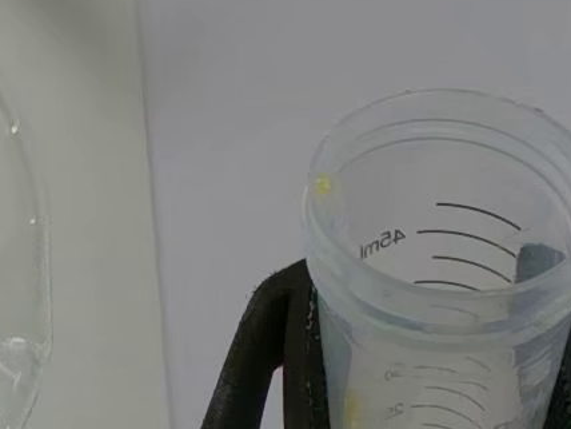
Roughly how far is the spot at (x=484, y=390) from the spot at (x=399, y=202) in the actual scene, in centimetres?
4.3 cm
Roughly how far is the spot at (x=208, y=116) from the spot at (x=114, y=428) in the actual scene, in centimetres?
15.0 cm
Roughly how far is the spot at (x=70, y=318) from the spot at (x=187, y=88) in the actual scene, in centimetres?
13.7 cm
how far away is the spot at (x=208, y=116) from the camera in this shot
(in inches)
16.2 in
